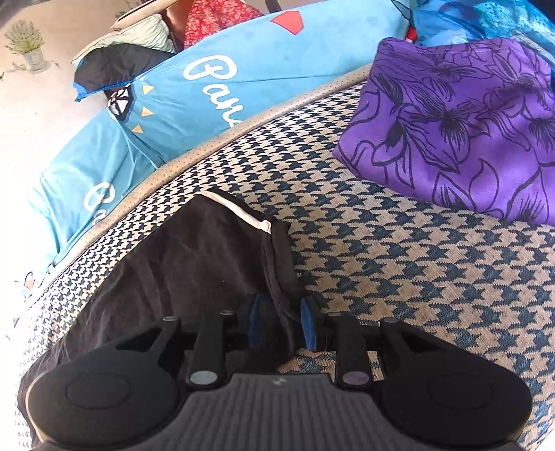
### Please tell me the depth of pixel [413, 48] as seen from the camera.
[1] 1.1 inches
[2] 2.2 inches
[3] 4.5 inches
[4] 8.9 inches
[4]

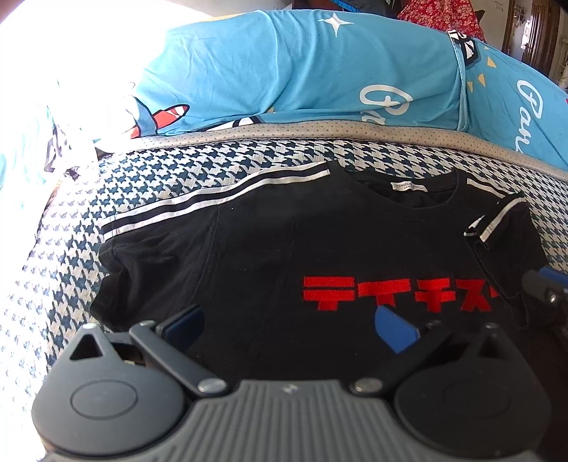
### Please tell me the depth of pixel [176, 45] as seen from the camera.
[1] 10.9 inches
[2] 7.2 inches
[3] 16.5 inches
[1]

